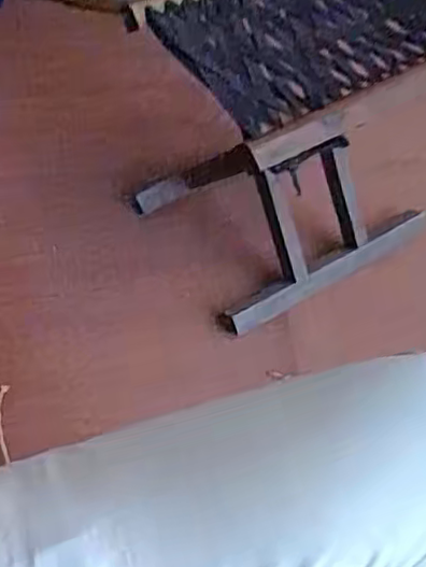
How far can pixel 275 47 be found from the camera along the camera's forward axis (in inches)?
29.47

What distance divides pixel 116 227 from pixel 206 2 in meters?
0.335

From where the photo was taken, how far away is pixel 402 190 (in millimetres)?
955

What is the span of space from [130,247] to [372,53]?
40.5 centimetres

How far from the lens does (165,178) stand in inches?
37.89

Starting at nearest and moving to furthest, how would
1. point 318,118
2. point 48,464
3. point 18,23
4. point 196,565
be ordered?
1. point 196,565
2. point 48,464
3. point 318,118
4. point 18,23

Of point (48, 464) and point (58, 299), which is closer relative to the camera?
point (48, 464)

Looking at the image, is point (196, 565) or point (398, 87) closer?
point (196, 565)

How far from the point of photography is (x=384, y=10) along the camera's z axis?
748 mm

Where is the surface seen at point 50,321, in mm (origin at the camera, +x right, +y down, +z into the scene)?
(-216, 50, 917)

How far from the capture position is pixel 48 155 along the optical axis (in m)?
0.995

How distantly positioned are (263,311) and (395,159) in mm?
273

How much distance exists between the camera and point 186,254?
3.091 ft

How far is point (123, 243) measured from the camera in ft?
3.146

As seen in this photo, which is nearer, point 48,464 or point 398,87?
point 48,464

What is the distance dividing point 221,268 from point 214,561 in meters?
0.657

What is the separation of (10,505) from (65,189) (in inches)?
28.67

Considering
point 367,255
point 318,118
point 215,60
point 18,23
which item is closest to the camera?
point 318,118

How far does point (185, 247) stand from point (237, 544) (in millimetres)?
684

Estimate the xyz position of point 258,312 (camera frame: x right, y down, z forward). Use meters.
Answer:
(0.056, 0.036, 0.868)

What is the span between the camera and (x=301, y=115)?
2.160ft

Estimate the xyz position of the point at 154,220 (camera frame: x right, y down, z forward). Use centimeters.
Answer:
(-8.1, -8.7, 96.5)

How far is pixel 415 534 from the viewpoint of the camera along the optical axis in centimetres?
28.3
